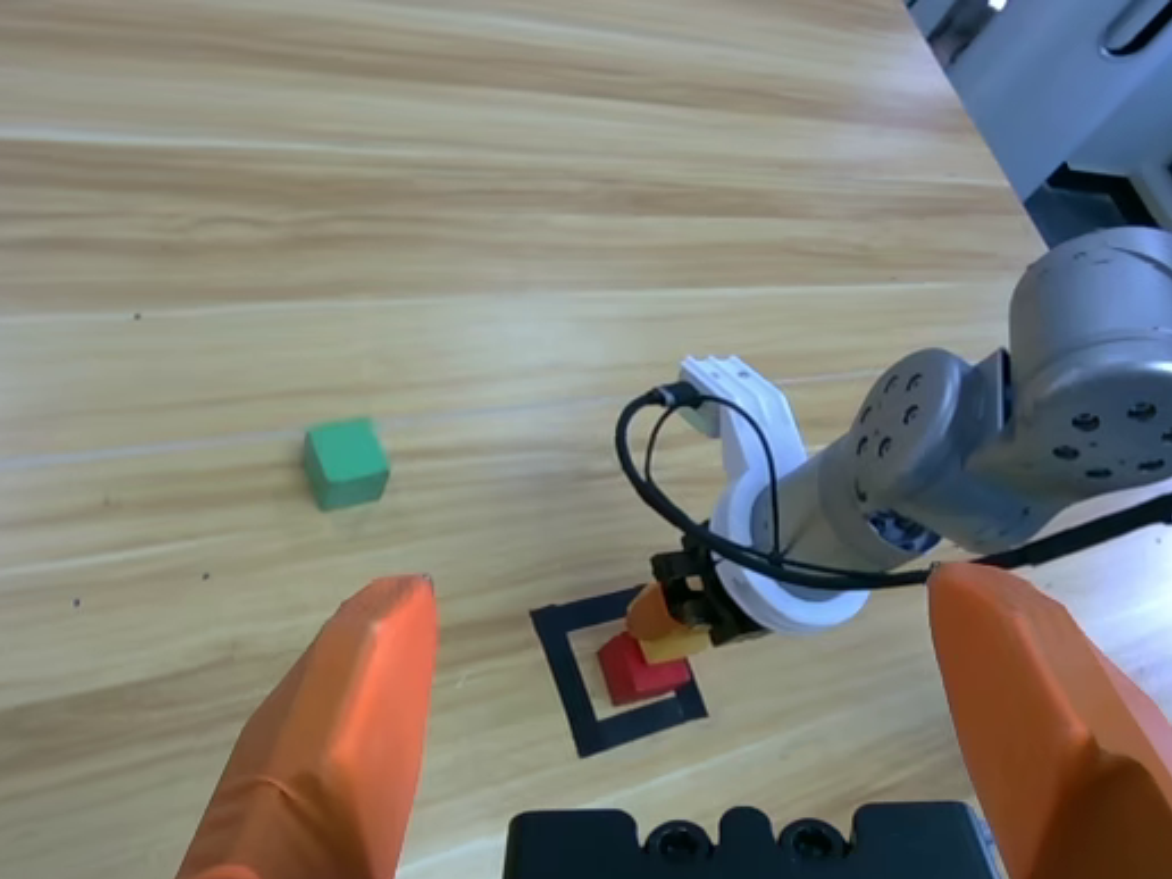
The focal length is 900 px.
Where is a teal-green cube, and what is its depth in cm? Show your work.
Location: (346, 464)
Edge pixels: (338, 423), (354, 503)
Size in pixels = √((354 - 338)² + (503 - 423)²) = 82 px
True size ≈ 5.1 cm
Distance from the camera = focal length · true size / size in pixels = 900 · 5.1 / 82 = 56.0 cm
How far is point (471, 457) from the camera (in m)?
0.628
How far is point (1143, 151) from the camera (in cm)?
258.6
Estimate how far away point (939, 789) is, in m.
0.673
